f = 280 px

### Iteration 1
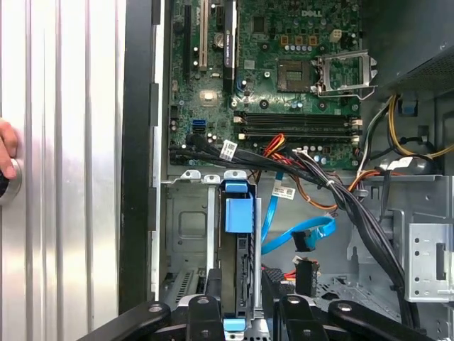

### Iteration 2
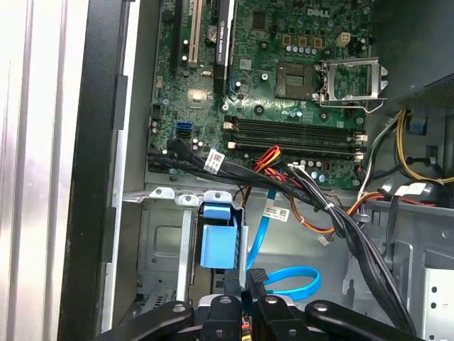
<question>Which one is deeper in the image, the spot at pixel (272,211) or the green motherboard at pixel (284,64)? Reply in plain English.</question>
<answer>It's the green motherboard at pixel (284,64).</answer>
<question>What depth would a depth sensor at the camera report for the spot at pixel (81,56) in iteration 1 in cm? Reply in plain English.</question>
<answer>I'd say 37.8 cm.</answer>
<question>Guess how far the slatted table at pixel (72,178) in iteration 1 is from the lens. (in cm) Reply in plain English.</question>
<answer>37.5 cm.</answer>
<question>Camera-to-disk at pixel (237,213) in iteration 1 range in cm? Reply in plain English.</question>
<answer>Maybe 21.9 cm.</answer>
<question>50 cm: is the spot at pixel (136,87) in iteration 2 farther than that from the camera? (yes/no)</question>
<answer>no</answer>
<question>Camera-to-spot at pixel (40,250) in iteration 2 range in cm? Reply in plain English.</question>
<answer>About 32.4 cm.</answer>
